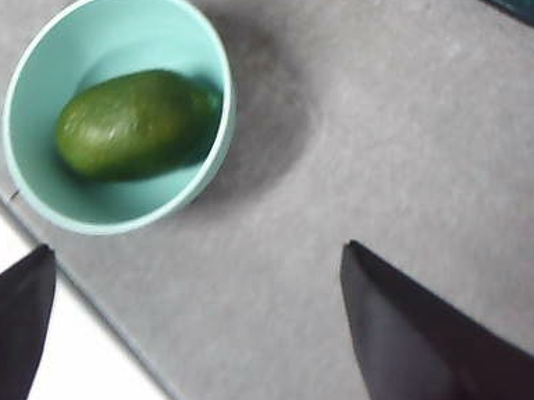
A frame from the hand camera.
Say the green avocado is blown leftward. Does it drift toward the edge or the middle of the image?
The edge
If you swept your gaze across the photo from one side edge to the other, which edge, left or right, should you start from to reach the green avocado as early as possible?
Left
